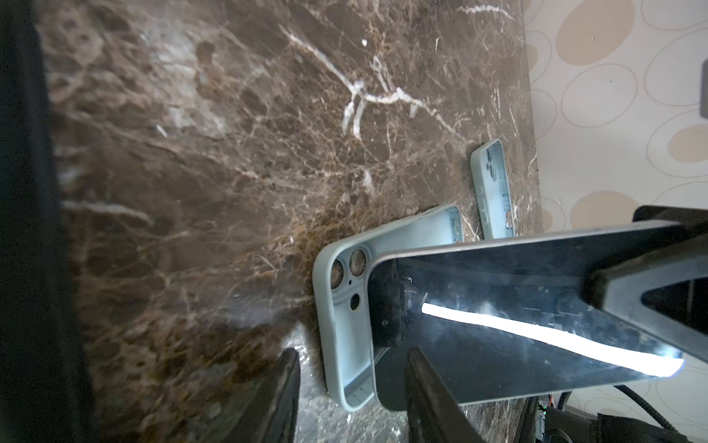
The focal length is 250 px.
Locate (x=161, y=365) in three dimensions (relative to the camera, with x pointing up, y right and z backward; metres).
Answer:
(-0.040, -0.056, -0.074)

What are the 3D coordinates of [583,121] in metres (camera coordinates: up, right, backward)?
(0.188, 0.466, -0.497)

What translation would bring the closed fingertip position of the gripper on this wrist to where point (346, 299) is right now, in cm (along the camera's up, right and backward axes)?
(1.4, -0.1, -3.1)

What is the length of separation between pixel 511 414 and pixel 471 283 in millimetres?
334

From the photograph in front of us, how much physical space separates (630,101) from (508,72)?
285mm

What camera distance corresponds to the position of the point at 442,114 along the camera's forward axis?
21.0cm

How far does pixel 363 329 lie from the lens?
0.433ft

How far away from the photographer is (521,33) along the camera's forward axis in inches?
17.71

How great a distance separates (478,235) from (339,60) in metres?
0.21

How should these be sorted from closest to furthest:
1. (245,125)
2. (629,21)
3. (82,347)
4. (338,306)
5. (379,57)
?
(82,347), (245,125), (338,306), (379,57), (629,21)

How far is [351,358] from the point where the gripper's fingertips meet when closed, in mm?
35

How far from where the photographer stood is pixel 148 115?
7.4 cm

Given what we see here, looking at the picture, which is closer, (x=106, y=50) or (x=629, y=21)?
(x=106, y=50)

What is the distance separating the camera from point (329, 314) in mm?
111

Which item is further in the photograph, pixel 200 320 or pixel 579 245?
pixel 579 245

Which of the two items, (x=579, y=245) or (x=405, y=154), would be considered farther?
(x=405, y=154)

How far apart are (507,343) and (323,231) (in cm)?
9.5

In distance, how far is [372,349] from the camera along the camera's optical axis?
0.11 m

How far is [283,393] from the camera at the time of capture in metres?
0.07

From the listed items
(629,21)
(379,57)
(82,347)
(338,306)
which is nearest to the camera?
(82,347)

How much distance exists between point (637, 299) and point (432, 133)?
145 millimetres

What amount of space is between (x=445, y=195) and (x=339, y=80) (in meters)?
0.13

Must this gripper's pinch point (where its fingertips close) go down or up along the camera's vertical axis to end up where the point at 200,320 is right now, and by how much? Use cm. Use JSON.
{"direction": "up", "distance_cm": 2.1}

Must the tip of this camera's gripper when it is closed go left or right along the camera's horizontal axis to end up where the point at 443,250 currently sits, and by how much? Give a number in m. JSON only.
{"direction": "right", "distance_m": 0.040}

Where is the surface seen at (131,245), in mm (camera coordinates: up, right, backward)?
(-6, -62, -70)

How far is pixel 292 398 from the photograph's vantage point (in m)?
0.08

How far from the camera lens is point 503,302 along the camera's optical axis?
0.352 ft
